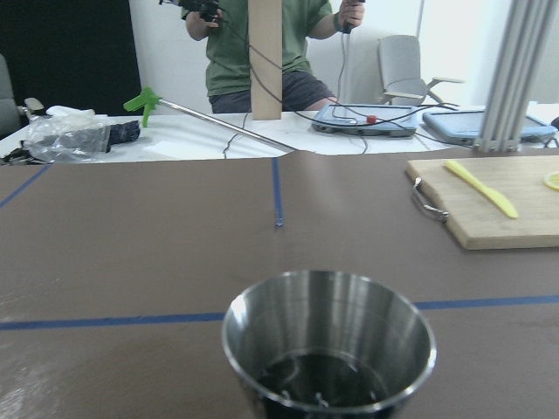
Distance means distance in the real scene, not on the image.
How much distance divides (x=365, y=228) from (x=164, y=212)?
0.887 ft

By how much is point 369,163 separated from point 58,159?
2.258 ft

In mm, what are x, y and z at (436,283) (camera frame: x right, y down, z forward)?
(159, 73, 412)

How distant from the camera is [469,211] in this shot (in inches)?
19.97

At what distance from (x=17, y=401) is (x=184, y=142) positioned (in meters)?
0.89

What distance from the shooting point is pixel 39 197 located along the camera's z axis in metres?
0.61

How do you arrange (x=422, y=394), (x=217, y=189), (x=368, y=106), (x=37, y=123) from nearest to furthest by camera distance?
(x=422, y=394) → (x=217, y=189) → (x=37, y=123) → (x=368, y=106)

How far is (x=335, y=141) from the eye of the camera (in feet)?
3.60

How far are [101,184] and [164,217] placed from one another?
169 millimetres

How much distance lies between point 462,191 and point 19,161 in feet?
2.92

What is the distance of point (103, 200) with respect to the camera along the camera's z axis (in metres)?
0.59

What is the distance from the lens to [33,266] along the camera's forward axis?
45.2 cm

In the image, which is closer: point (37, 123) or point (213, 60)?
point (37, 123)

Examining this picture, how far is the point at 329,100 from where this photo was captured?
4.903 feet

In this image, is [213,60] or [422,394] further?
[213,60]

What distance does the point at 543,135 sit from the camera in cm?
105.4

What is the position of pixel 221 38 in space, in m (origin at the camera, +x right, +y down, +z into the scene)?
(-0.220, -0.651, 1.526)

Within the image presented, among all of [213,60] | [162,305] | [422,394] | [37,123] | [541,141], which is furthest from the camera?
[213,60]

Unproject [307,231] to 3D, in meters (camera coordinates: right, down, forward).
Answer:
(0.034, 0.025, 0.506)

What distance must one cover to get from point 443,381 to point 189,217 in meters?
0.36

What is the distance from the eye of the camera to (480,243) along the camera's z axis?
1.500 ft

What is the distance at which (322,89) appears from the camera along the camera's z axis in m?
1.54

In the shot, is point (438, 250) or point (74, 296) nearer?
point (74, 296)
